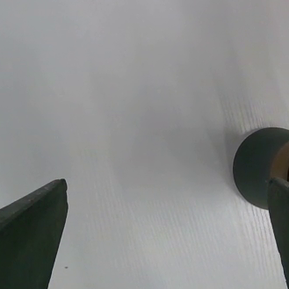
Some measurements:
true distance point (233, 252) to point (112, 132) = 18.4 cm.
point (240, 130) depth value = 36.7 cm.
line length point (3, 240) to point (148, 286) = 29.4 cm.
